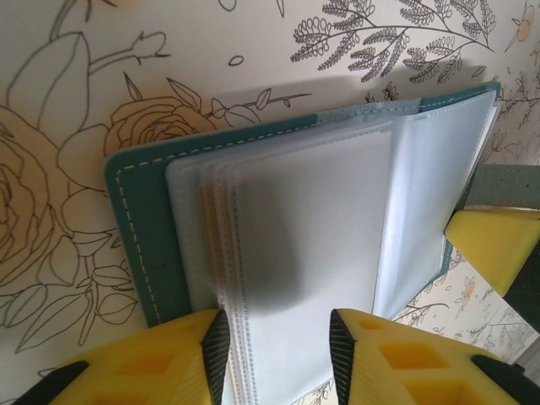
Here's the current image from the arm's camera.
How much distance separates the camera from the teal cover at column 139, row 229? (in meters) about 0.075 m
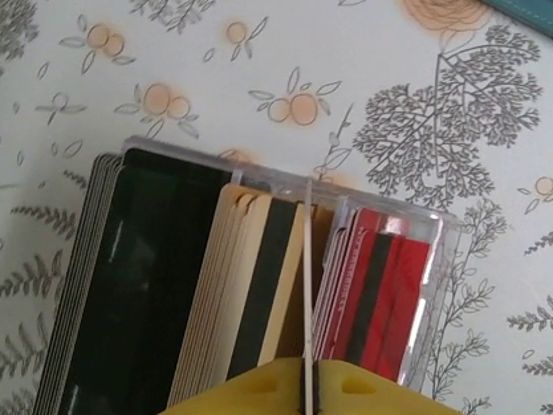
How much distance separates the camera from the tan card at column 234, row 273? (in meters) about 0.151 m
